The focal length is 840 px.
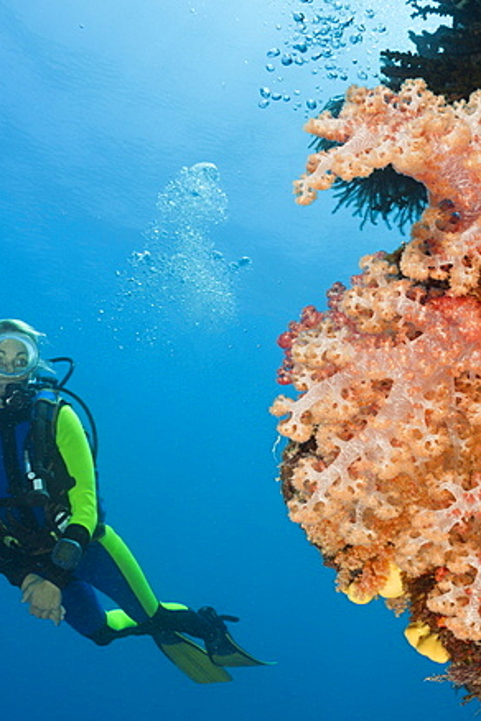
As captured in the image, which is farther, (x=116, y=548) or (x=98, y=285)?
(x=98, y=285)

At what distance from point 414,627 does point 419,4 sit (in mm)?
6518

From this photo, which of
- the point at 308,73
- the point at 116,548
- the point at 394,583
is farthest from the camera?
the point at 308,73

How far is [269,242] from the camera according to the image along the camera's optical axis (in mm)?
47041

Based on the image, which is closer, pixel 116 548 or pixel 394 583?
pixel 394 583

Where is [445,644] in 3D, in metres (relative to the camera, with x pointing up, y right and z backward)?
(-1.12, 0.81, -3.23)

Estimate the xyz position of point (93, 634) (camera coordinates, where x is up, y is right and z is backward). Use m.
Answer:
(-3.62, -1.90, -11.48)

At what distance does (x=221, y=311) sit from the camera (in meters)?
58.7

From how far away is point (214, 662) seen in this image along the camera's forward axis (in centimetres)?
1267

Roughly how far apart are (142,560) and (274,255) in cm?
3477

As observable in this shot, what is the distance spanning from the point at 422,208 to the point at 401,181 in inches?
25.3

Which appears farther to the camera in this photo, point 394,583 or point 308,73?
point 308,73

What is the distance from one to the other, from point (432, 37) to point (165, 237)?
4650 cm

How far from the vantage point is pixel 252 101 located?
133ft

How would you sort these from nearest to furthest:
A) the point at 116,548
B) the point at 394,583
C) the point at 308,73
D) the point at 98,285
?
the point at 394,583 → the point at 116,548 → the point at 308,73 → the point at 98,285

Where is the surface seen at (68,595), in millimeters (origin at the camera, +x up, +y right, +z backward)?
(-3018, -2164, -11231)

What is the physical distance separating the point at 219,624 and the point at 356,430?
10.2 metres

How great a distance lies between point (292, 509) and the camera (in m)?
3.37

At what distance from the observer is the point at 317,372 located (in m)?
3.25

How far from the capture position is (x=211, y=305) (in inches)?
2307

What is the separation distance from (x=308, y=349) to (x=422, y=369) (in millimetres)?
464

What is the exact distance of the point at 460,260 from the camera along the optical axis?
289 cm

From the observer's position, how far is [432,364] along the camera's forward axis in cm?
298
